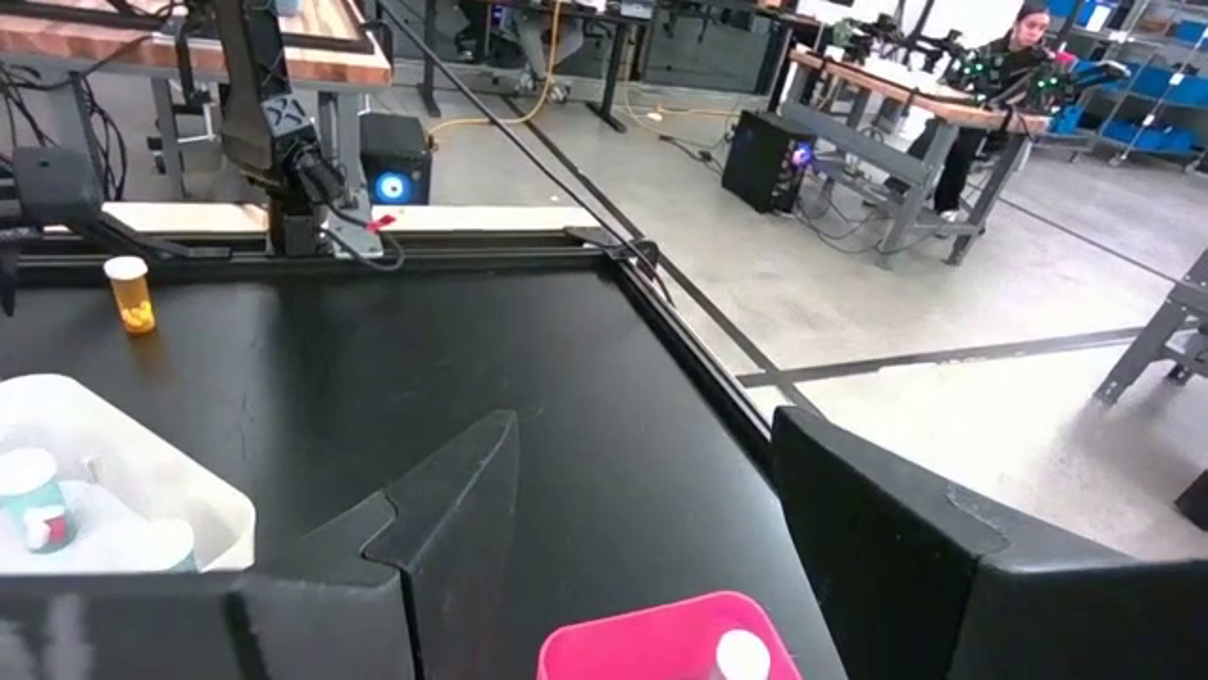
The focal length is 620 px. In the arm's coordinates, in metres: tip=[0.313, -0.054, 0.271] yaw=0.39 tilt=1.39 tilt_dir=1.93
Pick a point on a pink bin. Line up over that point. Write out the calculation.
Pink bin: pixel (652, 643)
Spot straight below the gripper: below the image
Offset right in the image ≈ 0.057 m
Offset up in the image ≈ 0.104 m
Image right, in the arm's axes = (cos(yaw), sin(yaw)) = (cos(0.39), sin(0.39)) = (0.925, 0.380)
Image up, in the arm's axes = (-sin(yaw), cos(yaw)) = (-0.380, 0.925)
Move = offset right × image right + offset up × image up = 0.057 × (0.925, 0.380) + 0.104 × (-0.380, 0.925) = (0.013, 0.118) m
New position = tip + move = (0.313, -0.054) + (0.013, 0.118) = (0.326, 0.064) m
Distance to move = √(0.013² + 0.118²) = 0.119 m
Lined up already (within 0.02 m)? 0.119 ≥ 0.02, so no
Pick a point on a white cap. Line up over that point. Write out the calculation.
White cap: pixel (748, 650)
Spot straight below the gripper: below the image
Offset right in the image ≈ 0.102 m
Offset up in the image ≈ 0.095 m
Image right, in the arm's axes = (cos(yaw), sin(yaw)) = (cos(0.39), sin(0.39)) = (0.925, 0.380)
Image up, in the arm's axes = (-sin(yaw), cos(yaw)) = (-0.380, 0.925)
Move = offset right × image right + offset up × image up = 0.102 × (0.925, 0.380) + 0.095 × (-0.380, 0.925) = (0.058, 0.127) m
New position = tip + move = (0.313, -0.054) + (0.058, 0.127) = (0.371, 0.073) m
Distance to move = √(0.058² + 0.127²) = 0.140 m
Lined up already (within 0.02 m)? 0.140 ≥ 0.02, so no
